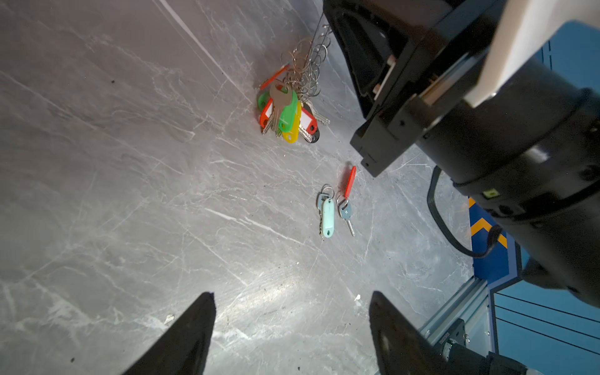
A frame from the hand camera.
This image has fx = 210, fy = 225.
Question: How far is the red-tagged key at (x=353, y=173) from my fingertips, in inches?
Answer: Approximately 9.3 inches.

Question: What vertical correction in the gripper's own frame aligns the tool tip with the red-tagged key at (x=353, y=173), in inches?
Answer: Down 1.4 inches.

